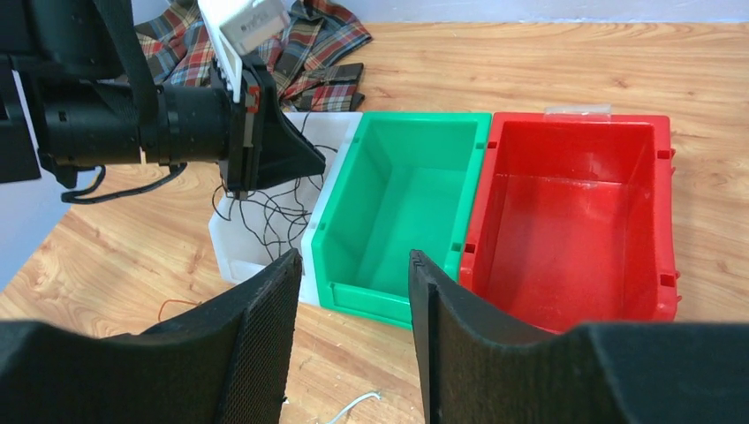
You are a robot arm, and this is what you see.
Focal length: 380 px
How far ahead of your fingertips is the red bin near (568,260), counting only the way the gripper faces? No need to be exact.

0.09 metres

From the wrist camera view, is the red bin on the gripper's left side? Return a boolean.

false

